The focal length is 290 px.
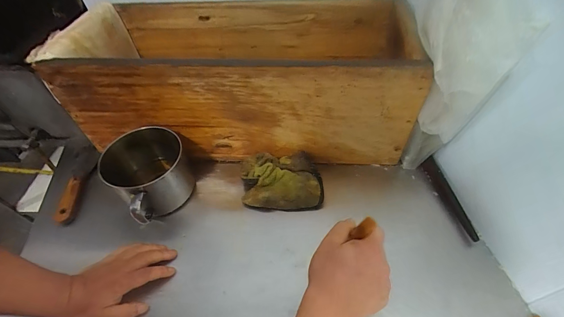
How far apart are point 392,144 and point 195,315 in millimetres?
452

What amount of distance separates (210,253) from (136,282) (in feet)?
0.393

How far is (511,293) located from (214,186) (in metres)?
0.578

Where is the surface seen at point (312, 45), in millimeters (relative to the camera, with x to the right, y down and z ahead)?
(74, -280, 708)

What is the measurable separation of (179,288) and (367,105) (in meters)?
0.432

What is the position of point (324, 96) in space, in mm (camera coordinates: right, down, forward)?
(71, -103, 474)

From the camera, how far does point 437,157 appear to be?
0.550 metres

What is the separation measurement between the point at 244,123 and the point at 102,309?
1.180 ft

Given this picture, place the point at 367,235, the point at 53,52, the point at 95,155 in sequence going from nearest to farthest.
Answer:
the point at 367,235
the point at 53,52
the point at 95,155

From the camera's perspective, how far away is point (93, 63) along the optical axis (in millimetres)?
461

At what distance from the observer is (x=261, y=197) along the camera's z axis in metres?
0.536

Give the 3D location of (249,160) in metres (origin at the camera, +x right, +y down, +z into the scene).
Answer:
(-0.065, 0.005, 0.575)

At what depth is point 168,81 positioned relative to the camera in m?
0.466

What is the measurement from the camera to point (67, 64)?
46.3 centimetres

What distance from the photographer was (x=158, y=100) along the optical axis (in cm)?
50.0

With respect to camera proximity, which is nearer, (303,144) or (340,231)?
(340,231)

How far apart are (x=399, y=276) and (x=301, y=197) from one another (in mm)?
206

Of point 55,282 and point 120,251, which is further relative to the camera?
point 120,251

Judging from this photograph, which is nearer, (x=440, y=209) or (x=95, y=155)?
(x=440, y=209)

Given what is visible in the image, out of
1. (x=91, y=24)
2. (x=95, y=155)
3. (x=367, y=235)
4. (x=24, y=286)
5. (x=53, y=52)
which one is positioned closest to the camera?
(x=367, y=235)

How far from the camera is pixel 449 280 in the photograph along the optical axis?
0.458 meters

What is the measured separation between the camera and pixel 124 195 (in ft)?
1.644

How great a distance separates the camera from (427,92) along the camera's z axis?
0.457m
